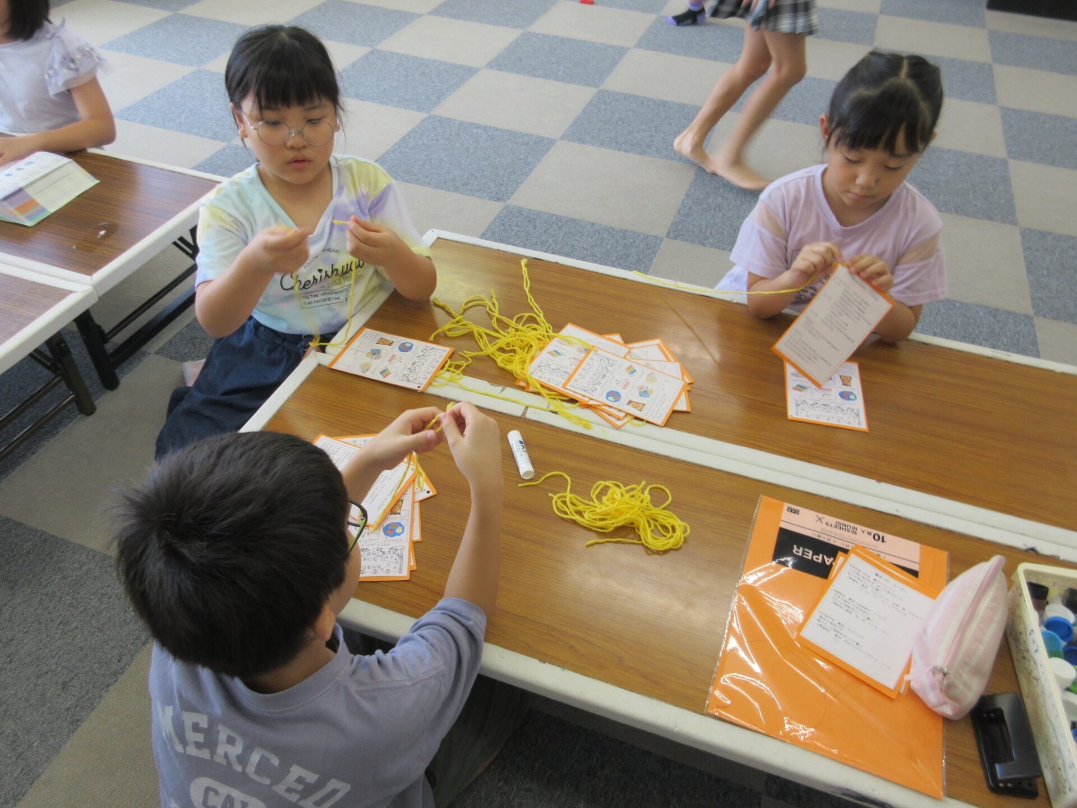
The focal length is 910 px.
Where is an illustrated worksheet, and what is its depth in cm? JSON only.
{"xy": [392, 359], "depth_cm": 117.6}
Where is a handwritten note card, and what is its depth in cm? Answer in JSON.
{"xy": [868, 620], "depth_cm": 91.3}
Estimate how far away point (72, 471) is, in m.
1.59
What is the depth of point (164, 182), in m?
1.53
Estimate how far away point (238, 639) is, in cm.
72.4
